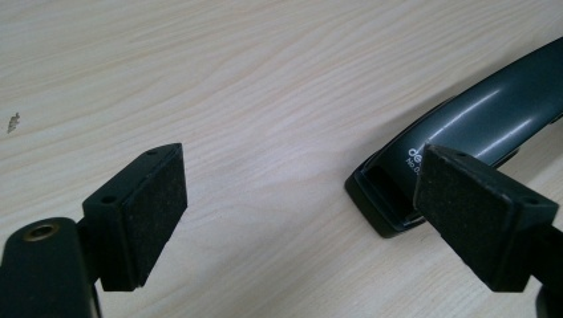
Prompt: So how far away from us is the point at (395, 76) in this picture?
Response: 24.3 centimetres.

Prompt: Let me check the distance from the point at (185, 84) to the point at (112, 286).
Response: 17.5 centimetres.

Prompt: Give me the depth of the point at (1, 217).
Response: 16.5 centimetres.

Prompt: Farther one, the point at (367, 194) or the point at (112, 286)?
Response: The point at (367, 194).

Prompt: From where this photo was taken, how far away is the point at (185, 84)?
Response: 22.0 centimetres.

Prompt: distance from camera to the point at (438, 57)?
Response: 25.9 centimetres.

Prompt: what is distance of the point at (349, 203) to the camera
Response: 18.7 centimetres.

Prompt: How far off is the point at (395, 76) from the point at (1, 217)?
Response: 28.8 centimetres.

